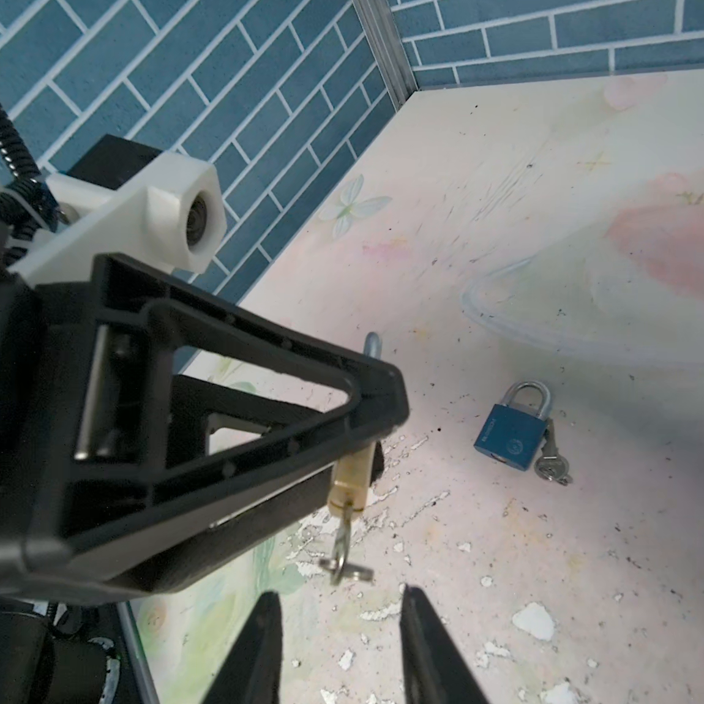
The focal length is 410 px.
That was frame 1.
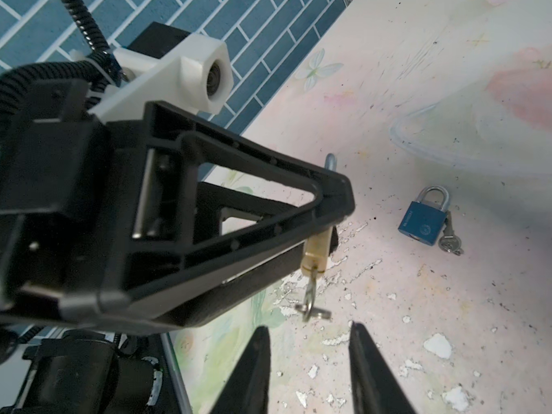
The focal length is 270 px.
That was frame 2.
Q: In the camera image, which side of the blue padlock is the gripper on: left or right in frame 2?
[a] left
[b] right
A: [a]
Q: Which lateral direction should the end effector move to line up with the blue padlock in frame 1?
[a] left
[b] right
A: [b]
